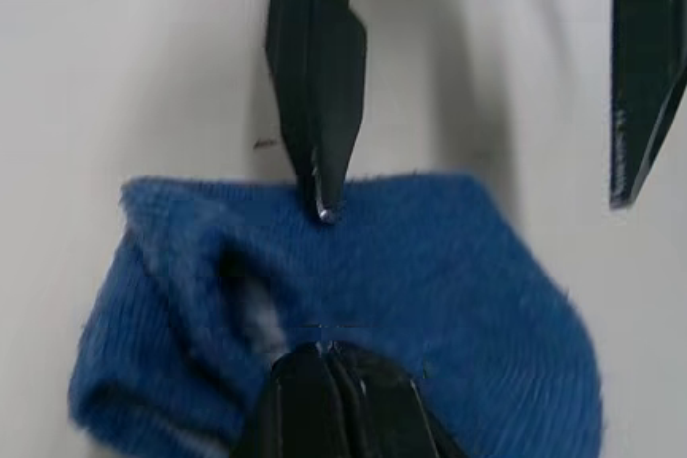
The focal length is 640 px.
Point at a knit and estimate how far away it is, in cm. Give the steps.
Location: (226, 279)
Edges: (100, 291), (600, 400)
Size in the image = √((600 − 100)² + (400 − 291)²) = 512 px
Physical size ≈ 8.5 cm
Depth = focal length × physical size ÷ size in the image = 640 × 8.5 ÷ 512 = 10.6 cm
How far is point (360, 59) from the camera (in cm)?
13.8
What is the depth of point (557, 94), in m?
0.189
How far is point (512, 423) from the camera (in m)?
0.099
